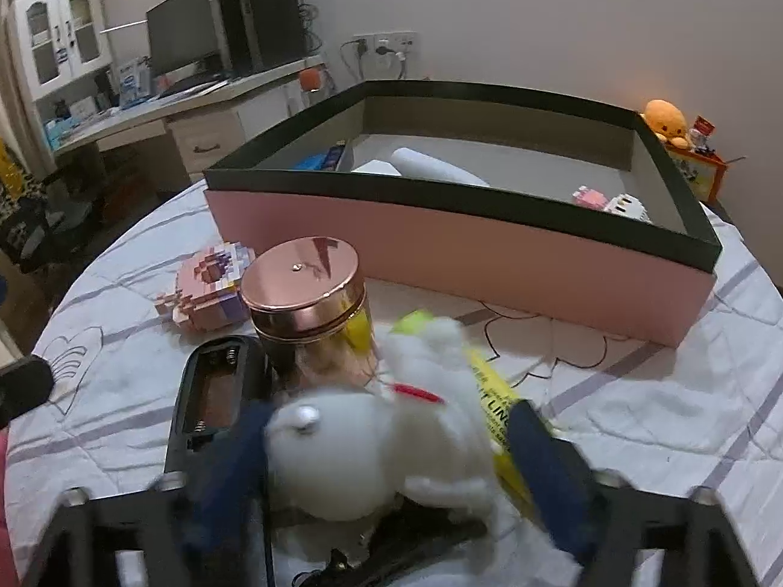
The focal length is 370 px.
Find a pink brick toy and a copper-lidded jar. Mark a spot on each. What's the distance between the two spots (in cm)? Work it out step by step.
Pink brick toy: pixel (205, 302), depth ≈ 16.6 cm
Copper-lidded jar: pixel (302, 291), depth ≈ 12.0 cm
Difference in the image plane ≈ 6.1 cm
Depth difference = 16.6 - 12.0 = 4.6 cm
Total distance = √(difference in the image plane² + depth difference²) = √(6.1² + 4.6²) = 7.6 cm
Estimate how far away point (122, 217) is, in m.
1.849
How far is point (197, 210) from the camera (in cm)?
28.0
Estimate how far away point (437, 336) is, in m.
0.100
